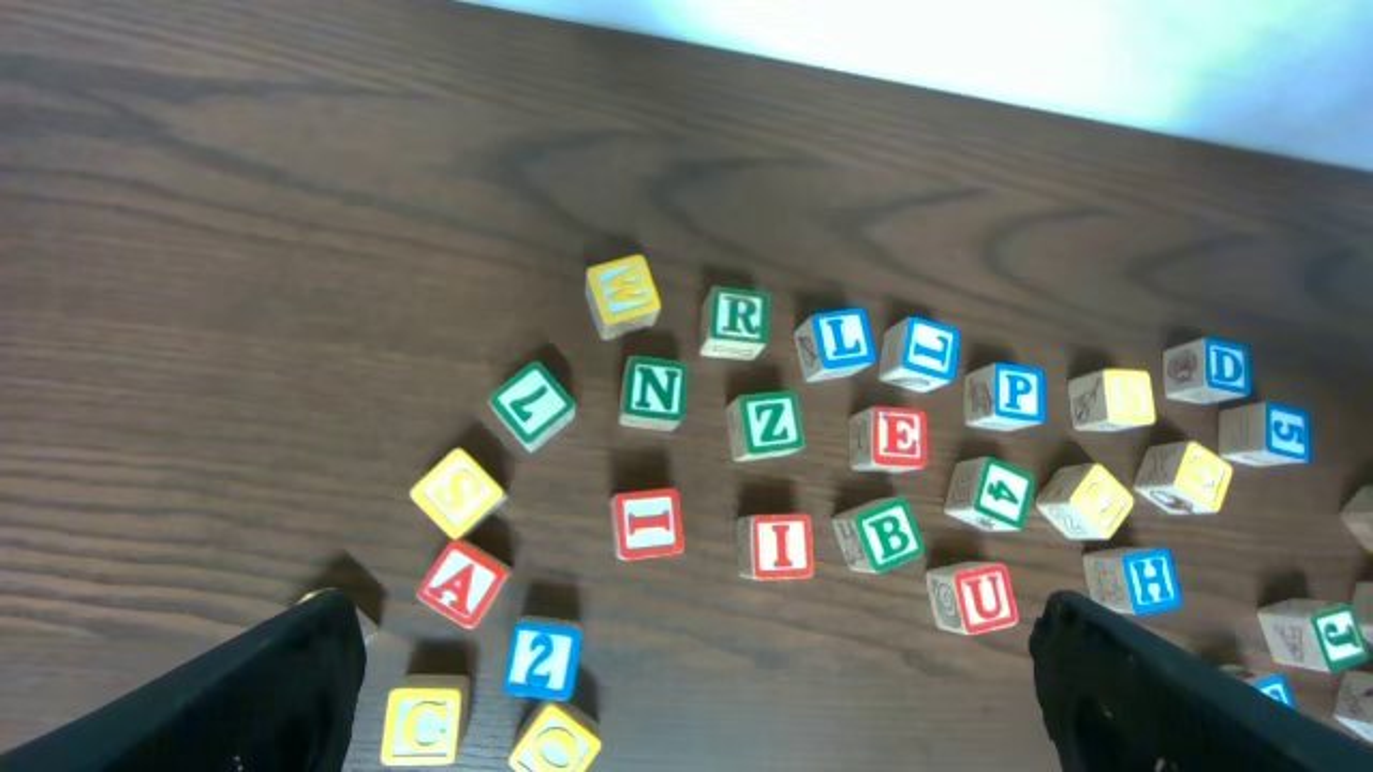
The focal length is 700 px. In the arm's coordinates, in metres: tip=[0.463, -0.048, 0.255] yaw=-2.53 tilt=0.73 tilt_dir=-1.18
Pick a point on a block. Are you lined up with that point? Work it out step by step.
Block: pixel (1208, 365)
Where the gripper would land, going straight down: (584, 581)
Gap right in the picture ≈ 0.350 m
Gap up in the picture ≈ 0.122 m
Picture right, in the arm's axes = (cos(yaw), sin(yaw)) = (cos(-2.53), sin(-2.53)) = (-0.819, -0.574)
Picture up, in the arm's axes = (-sin(yaw), cos(yaw)) = (0.574, -0.819)
Move = gap right · picture right + gap up · picture up = 0.350 · (-0.819, -0.574) + 0.122 · (0.574, -0.819) = (-0.217, -0.301) m
New position = tip + move = (0.463, -0.048) + (-0.217, -0.301) = (0.246, -0.349) m
Distance to move = √((-0.217)² + (-0.301)²) = 0.371 m
Lined up (within 0.02 m)? 0.371 ≥ 0.02, so no
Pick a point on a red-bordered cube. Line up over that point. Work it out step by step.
Red-bordered cube: pixel (464, 580)
Where the gripper would land, going straight down: (584, 581)
Gap right in the picture ≈ -0.053 m
Gap up in the picture ≈ 0.001 m
Picture right, in the arm's axes = (cos(yaw), sin(yaw)) = (cos(-2.53), sin(-2.53)) = (-0.819, -0.574)
Picture up, in the arm's axes = (-sin(yaw), cos(yaw)) = (0.574, -0.819)
Move = gap right · picture right + gap up · picture up = -0.053 · (-0.819, -0.574) + 0.001 · (0.574, -0.819) = (0.044, 0.030) m
New position = tip + move = (0.463, -0.048) + (0.044, 0.030) = (0.507, -0.018) m
Distance to move = √(0.044² + 0.030²) = 0.053 m
Lined up to begin with (within 0.02 m)? 0.053 ≥ 0.02, so no
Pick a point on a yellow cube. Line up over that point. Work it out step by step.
Yellow cube: pixel (455, 494)
Where the gripper would land, going straight down: (584, 581)
Gap right in the picture ≈ -0.060 m
Gap up in the picture ≈ 0.038 m
Picture right, in the arm's axes = (cos(yaw), sin(yaw)) = (cos(-2.53), sin(-2.53)) = (-0.819, -0.574)
Picture up, in the arm's axes = (-sin(yaw), cos(yaw)) = (0.574, -0.819)
Move = gap right · picture right + gap up · picture up = -0.060 · (-0.819, -0.574) + 0.038 · (0.574, -0.819) = (0.071, 0.003) m
New position = tip + move = (0.463, -0.048) + (0.071, 0.003) = (0.534, -0.045) m
Distance to move = √(0.071² + 0.003²) = 0.071 m
Lined up to begin with (within 0.02 m)? 0.071 ≥ 0.02, so no
